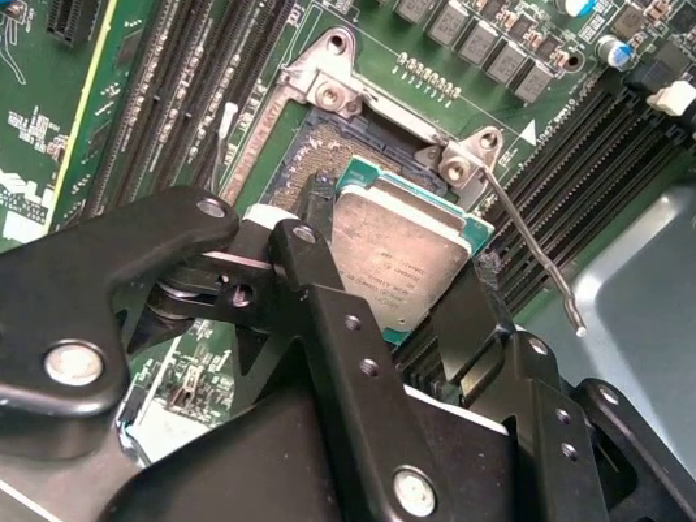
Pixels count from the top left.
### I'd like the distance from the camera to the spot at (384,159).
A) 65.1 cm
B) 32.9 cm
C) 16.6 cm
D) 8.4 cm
C)

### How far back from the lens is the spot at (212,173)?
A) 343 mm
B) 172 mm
B)

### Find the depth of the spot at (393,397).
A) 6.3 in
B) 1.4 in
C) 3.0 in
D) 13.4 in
C)

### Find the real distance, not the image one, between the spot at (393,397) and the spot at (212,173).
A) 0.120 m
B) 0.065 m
A)

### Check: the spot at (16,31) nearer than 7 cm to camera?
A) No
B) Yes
A)

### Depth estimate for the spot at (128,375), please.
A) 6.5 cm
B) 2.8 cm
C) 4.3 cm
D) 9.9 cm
A)

